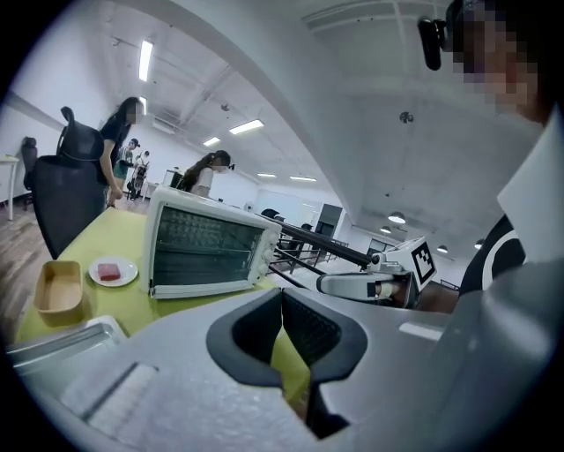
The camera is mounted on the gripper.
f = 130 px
**Question:** Work out how far the spot at (382,257) is from the camera's viewpoint. A rough figure will do. Reply in plain English.
**Answer:** The spot at (382,257) sits about 20 centimeters away.

**Question:** Who's farther from the camera here, the spot at (303,131) or the spot at (384,298)? Reply in plain English.
**Answer:** The spot at (303,131), it's more distant.

**Question:** Which lies at a shorter distance from the camera: the spot at (261,259) or the spot at (391,274)? Reply in plain English.
**Answer:** It looks like the spot at (391,274) is nearer.

**Question:** what depth is the spot at (266,286) at
A rough figure will do. Reply in plain English.
**Answer:** It's about 55 centimeters away.

**Question:** What distance separates the spot at (256,257) from the camera? A rough figure will do. Reply in plain English.
**Answer:** About 48 centimeters from the camera.

**Question:** I'm wondering how far the spot at (256,257) is from the spot at (303,131). A rough figure will do. Reply in plain English.
**Answer:** The distance is about 165 centimeters.

**Question:** Checking: how far is the spot at (261,259) from the spot at (384,298)? A rough figure will do. Reply in plain English.
**Answer:** That's roughly 41 centimeters.

